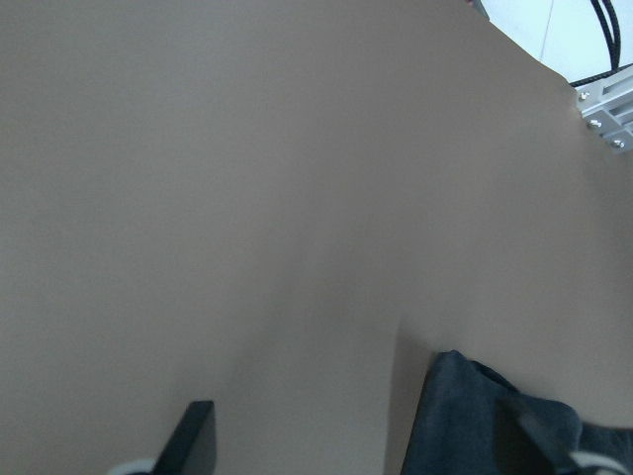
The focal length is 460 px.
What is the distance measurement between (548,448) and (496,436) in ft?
0.090

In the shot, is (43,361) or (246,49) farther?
(246,49)

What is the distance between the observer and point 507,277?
0.317 meters

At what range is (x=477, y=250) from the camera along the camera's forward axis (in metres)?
0.310

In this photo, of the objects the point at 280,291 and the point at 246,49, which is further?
the point at 246,49

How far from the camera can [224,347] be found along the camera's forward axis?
0.722ft

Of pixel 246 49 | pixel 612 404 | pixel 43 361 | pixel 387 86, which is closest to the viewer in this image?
pixel 43 361

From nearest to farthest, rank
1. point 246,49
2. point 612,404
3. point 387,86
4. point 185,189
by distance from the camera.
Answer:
1. point 185,189
2. point 246,49
3. point 387,86
4. point 612,404

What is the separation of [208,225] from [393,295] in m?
0.115

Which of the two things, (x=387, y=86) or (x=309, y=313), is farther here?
(x=387, y=86)

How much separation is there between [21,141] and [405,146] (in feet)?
0.694

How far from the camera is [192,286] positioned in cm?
22.2

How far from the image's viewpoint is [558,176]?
35.7 centimetres

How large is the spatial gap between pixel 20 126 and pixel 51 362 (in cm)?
10.6

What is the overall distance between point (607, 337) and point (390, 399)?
20.5 cm

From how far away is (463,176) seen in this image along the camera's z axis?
1.036ft

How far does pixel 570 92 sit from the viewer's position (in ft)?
1.227

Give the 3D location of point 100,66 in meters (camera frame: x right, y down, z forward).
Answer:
(-0.107, -0.085, 0.227)

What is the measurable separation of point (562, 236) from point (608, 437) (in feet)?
0.477

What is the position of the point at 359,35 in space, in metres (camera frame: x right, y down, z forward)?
(0.028, -0.133, 0.298)

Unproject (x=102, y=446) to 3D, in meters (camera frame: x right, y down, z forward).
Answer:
(-0.087, 0.084, 0.186)

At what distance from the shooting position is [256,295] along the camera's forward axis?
9.25 inches

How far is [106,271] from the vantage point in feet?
0.676
